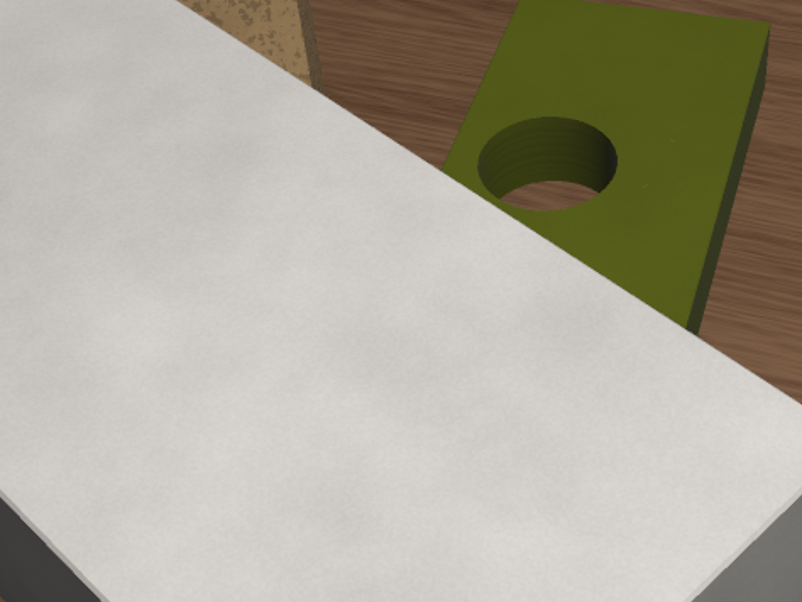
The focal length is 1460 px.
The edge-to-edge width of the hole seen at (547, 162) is 4.2 cm.
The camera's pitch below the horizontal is 46 deg.
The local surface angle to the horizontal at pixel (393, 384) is 0 deg.
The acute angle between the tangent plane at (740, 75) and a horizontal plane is 0 deg.
